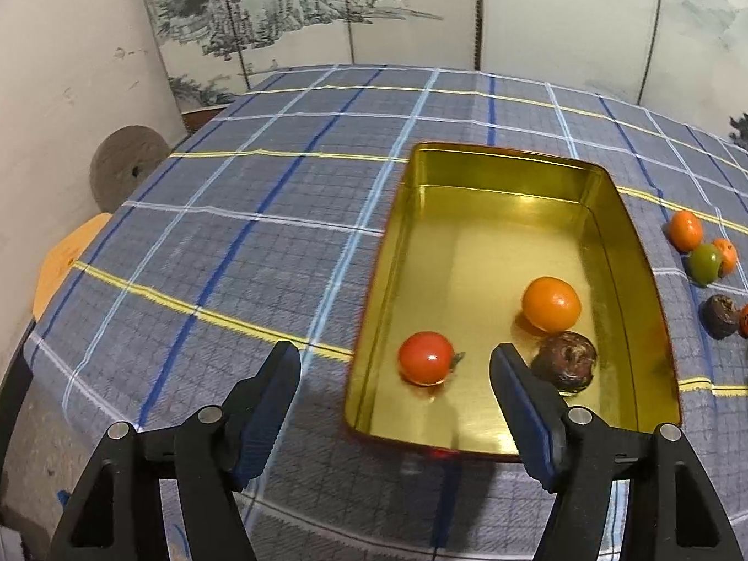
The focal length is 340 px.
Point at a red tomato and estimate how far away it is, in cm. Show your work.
Position in the image: (426, 352)
Endpoints: (398, 358), (453, 358)
Size in the image = 453 - 398 = 55 px
Physical size: about 3.0 cm
Depth = focal length * physical size / size in the image = 340 * 3.0 / 55 = 18.5 cm
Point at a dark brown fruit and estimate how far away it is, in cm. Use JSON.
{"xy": [564, 360], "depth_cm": 16.8}
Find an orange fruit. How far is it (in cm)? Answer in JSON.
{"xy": [549, 303], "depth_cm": 18.9}
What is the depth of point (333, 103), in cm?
46.8
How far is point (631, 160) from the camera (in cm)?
34.8
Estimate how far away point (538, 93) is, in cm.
48.4
